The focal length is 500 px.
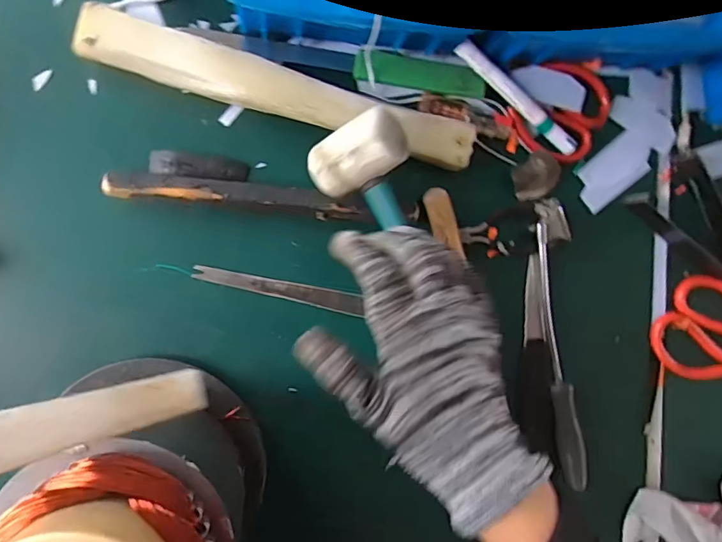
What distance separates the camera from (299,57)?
1.485 ft

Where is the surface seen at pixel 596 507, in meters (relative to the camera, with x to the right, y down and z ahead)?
(0.224, 0.226, 0.502)

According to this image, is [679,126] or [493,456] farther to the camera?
[679,126]

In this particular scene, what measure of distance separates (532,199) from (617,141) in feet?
0.325

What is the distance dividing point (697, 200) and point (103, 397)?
523mm

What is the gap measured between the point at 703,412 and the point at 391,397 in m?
0.426

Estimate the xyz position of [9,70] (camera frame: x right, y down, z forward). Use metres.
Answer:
(-0.295, -0.168, 0.400)

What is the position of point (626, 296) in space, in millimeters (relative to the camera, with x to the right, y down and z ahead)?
(253, 25, 504)

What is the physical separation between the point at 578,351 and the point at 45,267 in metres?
0.514

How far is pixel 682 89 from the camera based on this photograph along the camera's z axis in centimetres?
48.6

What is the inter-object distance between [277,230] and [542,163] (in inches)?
9.70

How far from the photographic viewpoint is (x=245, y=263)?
1.570 feet

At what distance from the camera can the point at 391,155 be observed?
37.5cm

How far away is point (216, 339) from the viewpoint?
1.463ft

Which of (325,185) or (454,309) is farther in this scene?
(325,185)

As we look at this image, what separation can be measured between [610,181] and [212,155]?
36.9cm

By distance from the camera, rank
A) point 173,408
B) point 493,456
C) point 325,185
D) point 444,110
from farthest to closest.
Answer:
point 444,110 > point 325,185 > point 493,456 > point 173,408

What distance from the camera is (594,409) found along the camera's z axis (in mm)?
511

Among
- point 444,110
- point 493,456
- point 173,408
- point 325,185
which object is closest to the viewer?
point 173,408

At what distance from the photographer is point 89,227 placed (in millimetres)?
440

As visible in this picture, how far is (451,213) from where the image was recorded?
448mm

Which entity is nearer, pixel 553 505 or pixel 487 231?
pixel 553 505

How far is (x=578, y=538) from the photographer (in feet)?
0.838
